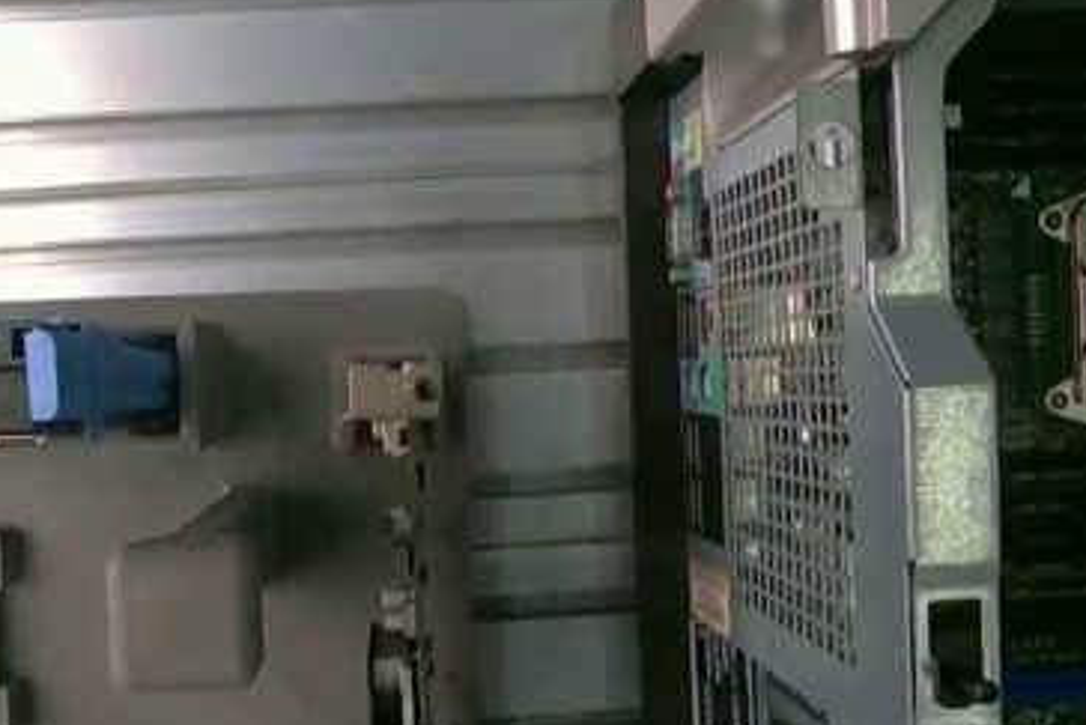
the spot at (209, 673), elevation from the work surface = 14.5 cm
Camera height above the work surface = 37.7 cm
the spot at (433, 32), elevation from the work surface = 0.0 cm
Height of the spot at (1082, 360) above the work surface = 2.1 cm
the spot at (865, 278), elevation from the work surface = 15.2 cm
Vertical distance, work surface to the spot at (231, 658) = 14.5 cm
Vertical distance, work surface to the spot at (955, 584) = 16.8 cm
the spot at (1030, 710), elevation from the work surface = 1.7 cm
